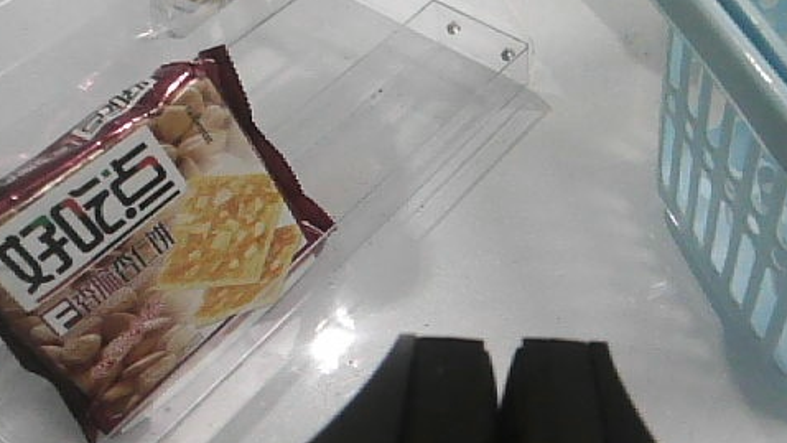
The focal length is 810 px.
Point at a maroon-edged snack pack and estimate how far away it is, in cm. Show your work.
Position in the image: (160, 224)
Endpoints: (65, 137), (218, 328)
Span in pixels = sqrt((218 - 65)^2 + (328 - 137)^2) = 245 px
Physical span: about 11.0 cm
Distance from the camera = focal length * physical span / span in pixels = 810 * 11.0 / 245 = 36.4 cm
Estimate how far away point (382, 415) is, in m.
0.093
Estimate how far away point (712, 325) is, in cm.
41.3
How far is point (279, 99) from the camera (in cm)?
52.0
